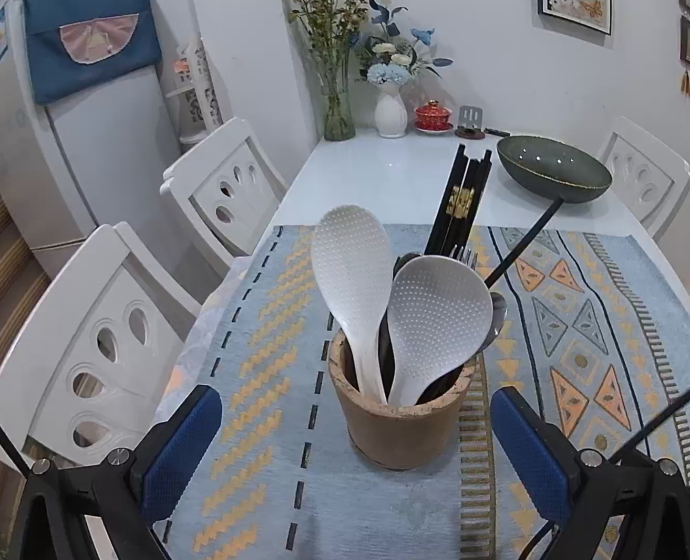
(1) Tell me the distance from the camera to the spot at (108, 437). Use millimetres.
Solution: 290 millimetres
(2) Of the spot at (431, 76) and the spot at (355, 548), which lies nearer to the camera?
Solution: the spot at (355, 548)
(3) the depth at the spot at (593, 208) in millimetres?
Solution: 513 millimetres
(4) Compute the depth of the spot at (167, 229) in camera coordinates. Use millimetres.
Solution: 985 millimetres
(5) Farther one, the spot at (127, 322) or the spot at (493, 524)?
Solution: the spot at (127, 322)
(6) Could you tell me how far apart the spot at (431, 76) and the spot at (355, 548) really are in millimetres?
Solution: 1028 millimetres
